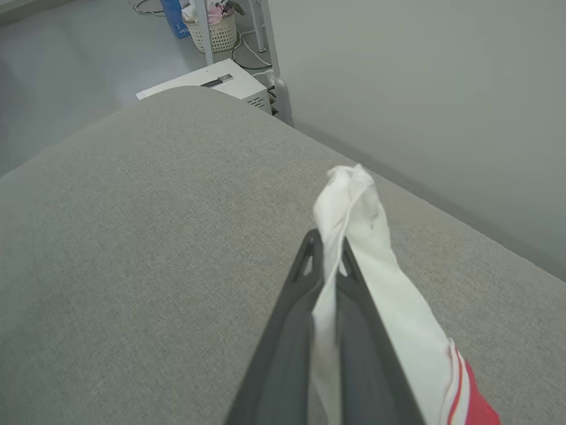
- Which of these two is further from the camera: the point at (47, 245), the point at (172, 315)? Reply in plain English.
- The point at (47, 245) is deeper.
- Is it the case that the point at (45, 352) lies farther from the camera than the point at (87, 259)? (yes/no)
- no
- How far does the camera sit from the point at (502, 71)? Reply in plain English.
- Looks like 31.9cm.
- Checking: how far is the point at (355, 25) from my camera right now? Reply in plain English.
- It's 45.3cm away.
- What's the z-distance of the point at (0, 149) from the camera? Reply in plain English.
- Close to 121.1cm.
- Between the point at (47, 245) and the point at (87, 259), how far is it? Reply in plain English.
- I'd say 6.6cm.
